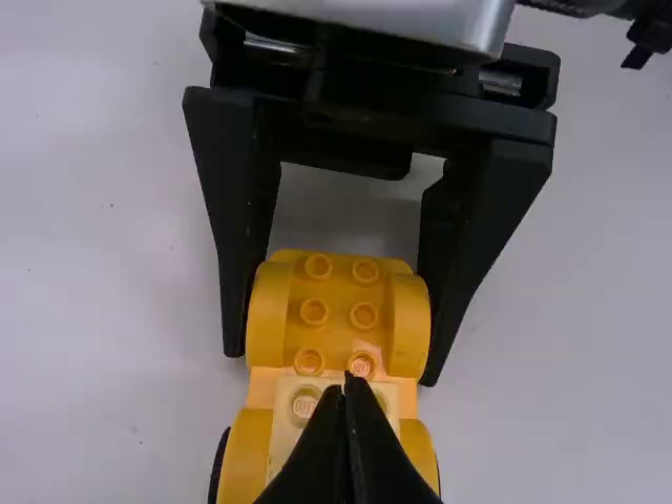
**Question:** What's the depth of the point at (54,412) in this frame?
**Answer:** about 131 mm

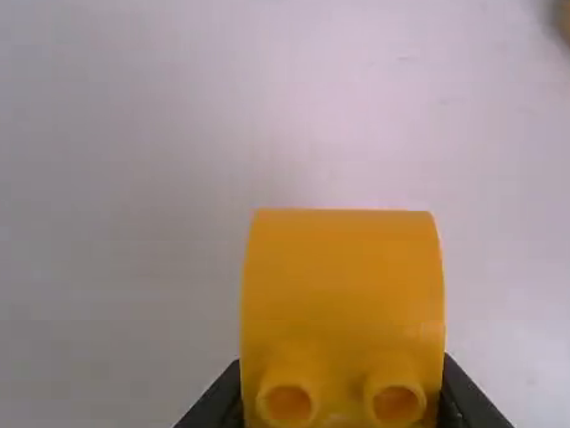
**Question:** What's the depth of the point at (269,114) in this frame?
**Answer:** about 141 mm

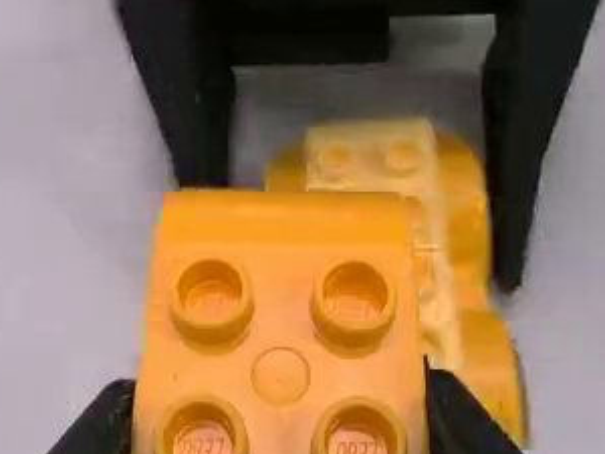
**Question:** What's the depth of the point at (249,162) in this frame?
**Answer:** about 245 mm

